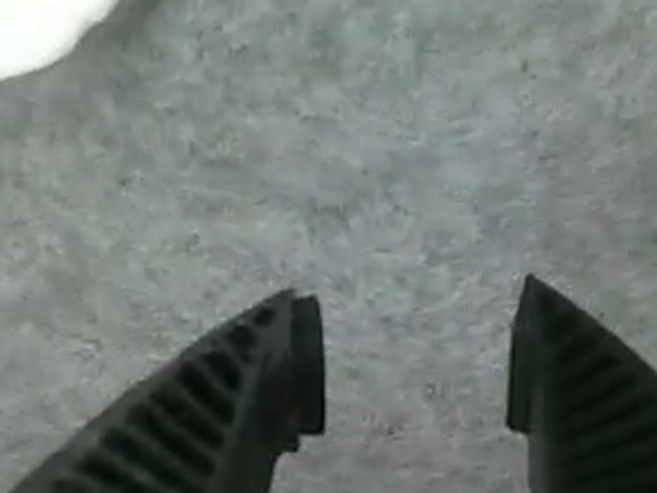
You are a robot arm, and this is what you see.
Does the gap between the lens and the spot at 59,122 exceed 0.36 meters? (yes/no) No
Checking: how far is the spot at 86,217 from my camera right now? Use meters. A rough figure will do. 0.18 meters
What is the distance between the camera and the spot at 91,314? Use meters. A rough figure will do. 0.19 meters
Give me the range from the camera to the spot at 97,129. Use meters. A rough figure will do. 0.18 meters
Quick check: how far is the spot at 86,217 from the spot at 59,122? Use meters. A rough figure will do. 0.02 meters
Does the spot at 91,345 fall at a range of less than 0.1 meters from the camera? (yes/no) No
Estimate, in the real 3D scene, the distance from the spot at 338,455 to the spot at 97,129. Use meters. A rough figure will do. 0.08 meters
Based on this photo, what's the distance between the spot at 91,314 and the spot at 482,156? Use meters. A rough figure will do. 0.08 meters
